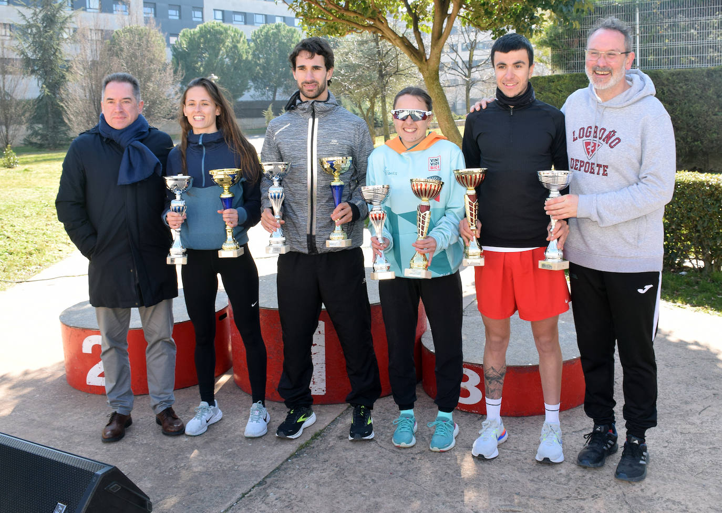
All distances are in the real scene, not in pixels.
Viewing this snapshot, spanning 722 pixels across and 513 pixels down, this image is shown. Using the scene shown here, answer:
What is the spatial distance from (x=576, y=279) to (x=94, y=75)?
104 ft

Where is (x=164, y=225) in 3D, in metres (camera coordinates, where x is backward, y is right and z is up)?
(-4.02, -1.32, 0.21)

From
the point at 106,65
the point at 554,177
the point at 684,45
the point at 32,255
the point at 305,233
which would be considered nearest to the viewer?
the point at 554,177

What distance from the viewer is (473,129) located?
3.47 m

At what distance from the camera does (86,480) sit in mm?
2428

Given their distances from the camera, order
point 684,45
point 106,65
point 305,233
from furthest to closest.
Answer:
1. point 106,65
2. point 684,45
3. point 305,233

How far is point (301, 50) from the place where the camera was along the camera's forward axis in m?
3.63

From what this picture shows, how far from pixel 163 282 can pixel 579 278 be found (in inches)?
103

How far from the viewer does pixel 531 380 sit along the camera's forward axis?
3.98 m

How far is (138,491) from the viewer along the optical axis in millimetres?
2656

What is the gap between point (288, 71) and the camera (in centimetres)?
7044

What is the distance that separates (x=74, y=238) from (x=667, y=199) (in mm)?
3451

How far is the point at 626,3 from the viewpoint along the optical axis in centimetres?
1524

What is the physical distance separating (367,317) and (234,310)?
34.3 inches

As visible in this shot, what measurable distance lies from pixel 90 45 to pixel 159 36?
1190cm

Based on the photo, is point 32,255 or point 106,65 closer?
point 32,255

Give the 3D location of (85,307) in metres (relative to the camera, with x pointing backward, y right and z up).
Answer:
(-5.11, -2.35, -0.44)

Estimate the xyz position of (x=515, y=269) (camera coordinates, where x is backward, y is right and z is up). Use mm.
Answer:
(-3398, 879, -76)

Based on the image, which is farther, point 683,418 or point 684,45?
point 684,45

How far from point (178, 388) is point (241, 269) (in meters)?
1.47

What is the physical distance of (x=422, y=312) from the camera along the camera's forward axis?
4.85 meters

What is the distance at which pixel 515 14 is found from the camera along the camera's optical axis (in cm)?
866

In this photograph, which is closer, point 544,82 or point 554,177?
point 554,177
